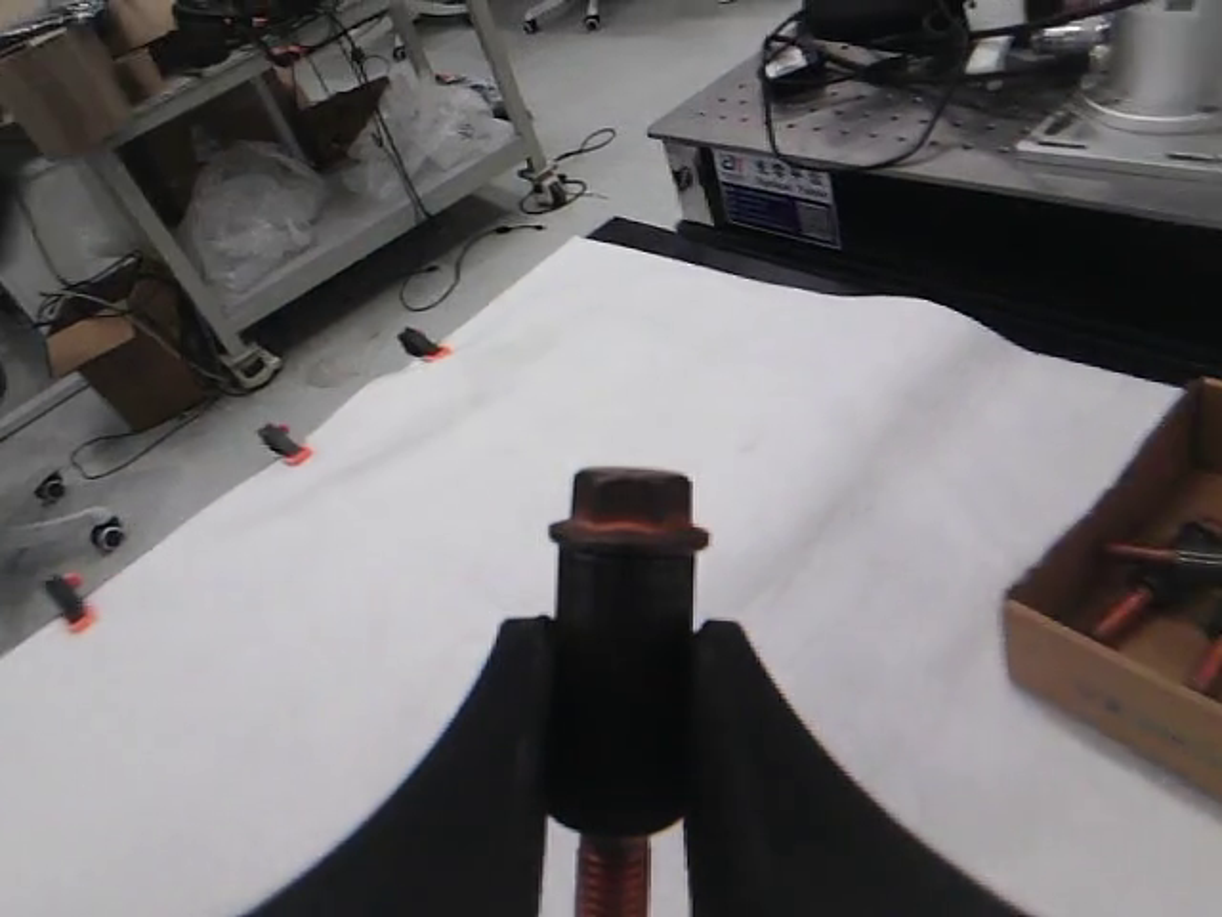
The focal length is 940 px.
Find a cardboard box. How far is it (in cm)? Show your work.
Position in the image: (128, 354)
Edges: (95, 286), (157, 423)
Apparent size = sqrt((157 - 95)^2 + (423 - 286)^2) = 150 px
Physical size ≈ 37.0 cm
Distance from the camera = focal length * physical size / apparent size = 940 * 37.0 / 150 = 231.9 cm
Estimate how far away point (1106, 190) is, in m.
0.539
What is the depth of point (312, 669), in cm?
51.9
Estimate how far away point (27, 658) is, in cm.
61.1
